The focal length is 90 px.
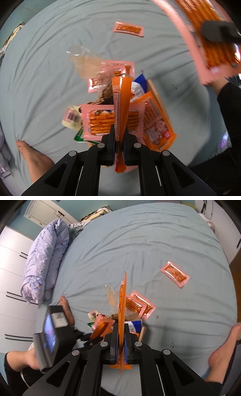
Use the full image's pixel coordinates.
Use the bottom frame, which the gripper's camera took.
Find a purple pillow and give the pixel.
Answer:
(43, 260)

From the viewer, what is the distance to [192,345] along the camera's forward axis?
0.23 meters

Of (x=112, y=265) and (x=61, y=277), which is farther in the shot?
(x=61, y=277)

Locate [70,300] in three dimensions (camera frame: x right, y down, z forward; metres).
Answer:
(-0.320, -0.006, 0.542)

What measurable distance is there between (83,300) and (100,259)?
25.1 centimetres

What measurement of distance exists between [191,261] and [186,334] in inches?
12.44

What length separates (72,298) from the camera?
0.54 meters

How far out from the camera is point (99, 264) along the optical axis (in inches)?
19.45

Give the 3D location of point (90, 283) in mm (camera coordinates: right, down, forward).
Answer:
(-165, -98, 490)

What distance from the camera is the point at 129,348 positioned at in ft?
0.24

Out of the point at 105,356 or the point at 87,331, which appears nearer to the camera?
the point at 105,356

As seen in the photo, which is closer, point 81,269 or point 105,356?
point 105,356

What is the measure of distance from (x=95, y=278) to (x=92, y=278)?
3.1 cm

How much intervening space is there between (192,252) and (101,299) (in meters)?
0.51

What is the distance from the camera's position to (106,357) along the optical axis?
0.06 metres

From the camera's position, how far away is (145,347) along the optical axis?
0.07 m

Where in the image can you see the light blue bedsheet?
(135, 237)

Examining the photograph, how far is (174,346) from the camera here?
261 millimetres

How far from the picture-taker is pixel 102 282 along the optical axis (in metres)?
0.46
